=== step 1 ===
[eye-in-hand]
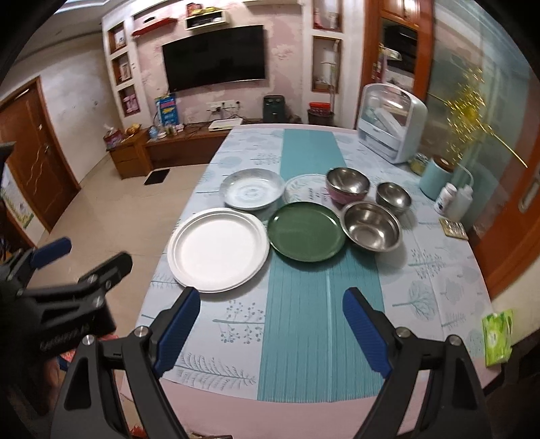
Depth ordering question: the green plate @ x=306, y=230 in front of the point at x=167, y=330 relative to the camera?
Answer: No.
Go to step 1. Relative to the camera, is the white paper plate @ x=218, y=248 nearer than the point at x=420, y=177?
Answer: Yes.
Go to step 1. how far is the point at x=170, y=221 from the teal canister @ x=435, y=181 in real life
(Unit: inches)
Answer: 68.1in.
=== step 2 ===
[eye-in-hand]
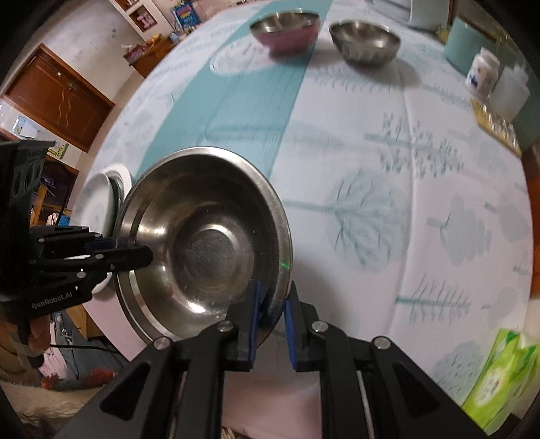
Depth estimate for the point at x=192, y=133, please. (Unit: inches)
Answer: 10.1in.
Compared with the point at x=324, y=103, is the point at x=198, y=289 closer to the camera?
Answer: Yes.
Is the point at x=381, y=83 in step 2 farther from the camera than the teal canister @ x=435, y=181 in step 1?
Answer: No.
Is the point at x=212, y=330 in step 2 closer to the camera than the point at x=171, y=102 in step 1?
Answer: Yes.
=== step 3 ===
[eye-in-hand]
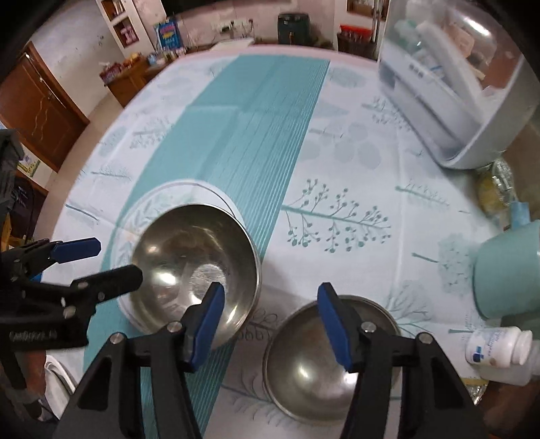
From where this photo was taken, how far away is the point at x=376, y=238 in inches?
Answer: 8.0in.
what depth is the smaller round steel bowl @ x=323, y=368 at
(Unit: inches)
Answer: 5.4in.
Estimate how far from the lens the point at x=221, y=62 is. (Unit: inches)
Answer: 14.6in.
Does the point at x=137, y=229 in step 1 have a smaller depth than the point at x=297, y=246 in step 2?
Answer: No.
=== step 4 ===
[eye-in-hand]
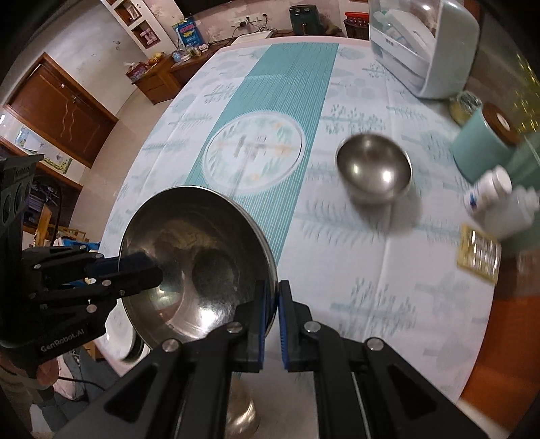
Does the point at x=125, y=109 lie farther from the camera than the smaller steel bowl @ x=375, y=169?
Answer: Yes.
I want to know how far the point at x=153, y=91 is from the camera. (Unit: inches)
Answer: 67.8in.
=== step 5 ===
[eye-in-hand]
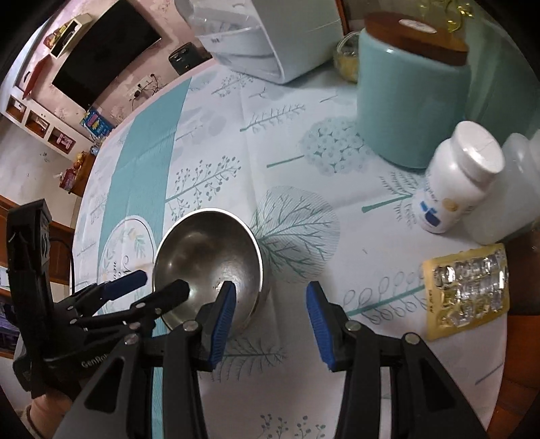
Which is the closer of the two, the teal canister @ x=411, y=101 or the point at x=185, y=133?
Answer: The teal canister @ x=411, y=101.
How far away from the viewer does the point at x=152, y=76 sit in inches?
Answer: 48.0in.
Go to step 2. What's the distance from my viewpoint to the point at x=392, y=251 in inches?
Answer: 6.3in.
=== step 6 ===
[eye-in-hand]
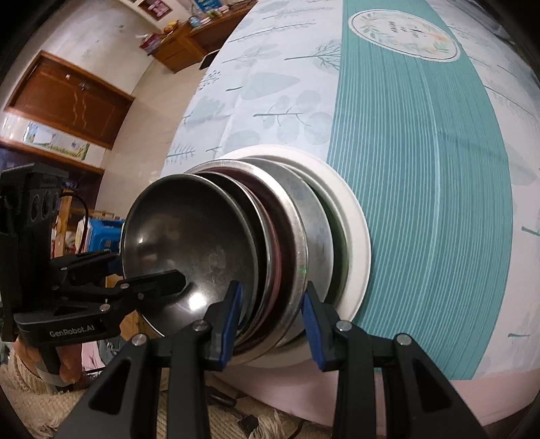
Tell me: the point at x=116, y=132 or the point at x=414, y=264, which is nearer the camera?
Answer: The point at x=414, y=264.
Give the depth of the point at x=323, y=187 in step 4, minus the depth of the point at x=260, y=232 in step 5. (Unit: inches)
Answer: 3.9in.
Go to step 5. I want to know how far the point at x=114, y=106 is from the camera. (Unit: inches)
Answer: 52.7in.
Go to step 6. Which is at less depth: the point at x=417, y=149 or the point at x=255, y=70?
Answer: The point at x=417, y=149.
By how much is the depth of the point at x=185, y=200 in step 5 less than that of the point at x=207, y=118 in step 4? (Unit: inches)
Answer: 6.6in.
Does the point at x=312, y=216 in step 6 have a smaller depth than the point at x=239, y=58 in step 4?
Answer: Yes.
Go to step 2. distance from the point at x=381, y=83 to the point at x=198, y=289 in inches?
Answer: 13.2in.
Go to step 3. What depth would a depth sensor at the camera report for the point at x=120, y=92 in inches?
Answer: 54.6in.
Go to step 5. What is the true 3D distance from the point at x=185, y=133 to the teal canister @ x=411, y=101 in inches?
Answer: 13.4in.
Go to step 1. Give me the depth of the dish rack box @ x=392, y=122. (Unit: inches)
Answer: 23.6in.
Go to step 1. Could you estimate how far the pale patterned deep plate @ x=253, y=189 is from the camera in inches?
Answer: 22.7in.
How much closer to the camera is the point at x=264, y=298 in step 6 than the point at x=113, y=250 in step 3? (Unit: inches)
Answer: 5.0in.
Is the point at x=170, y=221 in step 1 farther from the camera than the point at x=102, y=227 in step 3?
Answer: Yes.
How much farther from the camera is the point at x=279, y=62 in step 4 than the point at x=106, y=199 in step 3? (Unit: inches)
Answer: 6.8in.
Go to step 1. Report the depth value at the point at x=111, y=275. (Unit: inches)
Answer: 4.2in.
